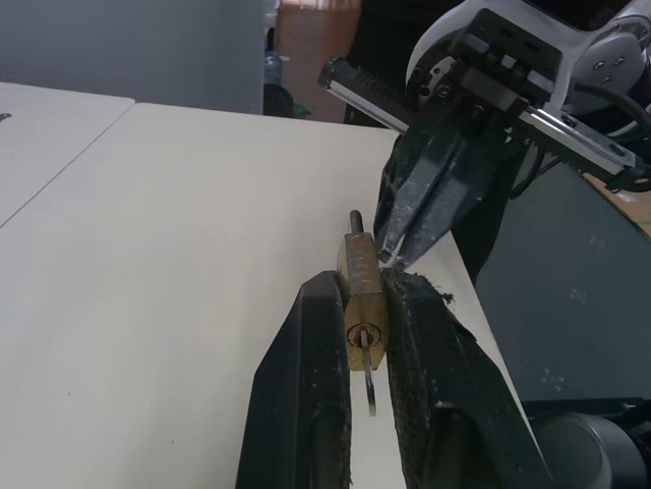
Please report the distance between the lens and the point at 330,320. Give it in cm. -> The point at 330,320 sits about 7.5 centimeters away.
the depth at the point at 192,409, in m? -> It's 0.215 meters away.
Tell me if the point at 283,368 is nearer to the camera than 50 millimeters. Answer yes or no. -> no
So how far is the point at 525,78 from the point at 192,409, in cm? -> About 21.7 centimeters apart.
